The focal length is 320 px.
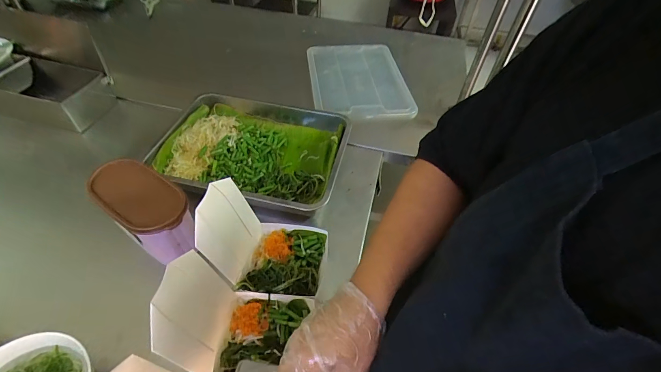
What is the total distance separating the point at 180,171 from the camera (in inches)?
26.17

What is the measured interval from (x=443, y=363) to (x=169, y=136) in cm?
66.5

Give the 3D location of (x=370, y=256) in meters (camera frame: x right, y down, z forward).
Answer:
(0.044, 0.077, 0.352)

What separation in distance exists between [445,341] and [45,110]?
0.90m

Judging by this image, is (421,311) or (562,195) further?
(421,311)

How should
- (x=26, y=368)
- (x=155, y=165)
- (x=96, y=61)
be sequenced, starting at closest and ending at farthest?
(x=26, y=368)
(x=155, y=165)
(x=96, y=61)

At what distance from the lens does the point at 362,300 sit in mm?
314

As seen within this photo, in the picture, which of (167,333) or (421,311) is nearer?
(421,311)

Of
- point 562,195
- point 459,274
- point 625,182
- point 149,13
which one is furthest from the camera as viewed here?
point 149,13

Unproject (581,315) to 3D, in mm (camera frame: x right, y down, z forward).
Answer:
(111, 57, 144)

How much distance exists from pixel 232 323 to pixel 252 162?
353 millimetres

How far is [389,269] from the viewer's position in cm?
33.7

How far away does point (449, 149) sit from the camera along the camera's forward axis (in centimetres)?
42.2

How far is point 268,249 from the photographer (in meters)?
0.54

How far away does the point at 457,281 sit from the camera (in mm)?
255

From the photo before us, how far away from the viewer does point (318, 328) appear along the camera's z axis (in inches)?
12.08

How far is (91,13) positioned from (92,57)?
49.8 cm

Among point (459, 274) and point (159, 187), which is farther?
point (159, 187)

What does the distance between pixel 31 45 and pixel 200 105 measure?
1.457 feet

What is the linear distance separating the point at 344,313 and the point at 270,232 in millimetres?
291

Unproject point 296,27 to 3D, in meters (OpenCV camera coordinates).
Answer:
(-0.110, -0.515, 1.055)

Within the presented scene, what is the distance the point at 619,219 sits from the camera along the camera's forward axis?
0.543ft

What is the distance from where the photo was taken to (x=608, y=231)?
0.17 m
